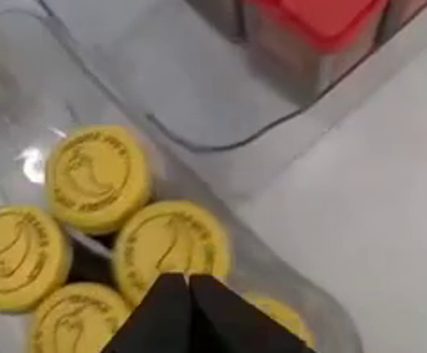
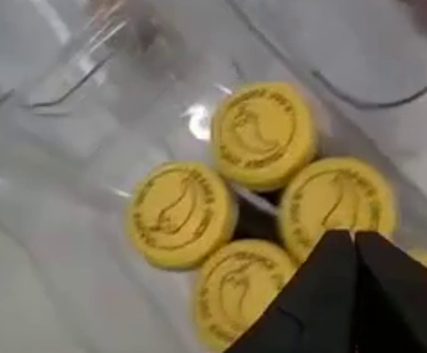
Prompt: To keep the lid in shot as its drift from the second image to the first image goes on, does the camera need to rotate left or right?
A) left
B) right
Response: A) left

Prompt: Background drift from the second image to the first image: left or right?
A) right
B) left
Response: B) left

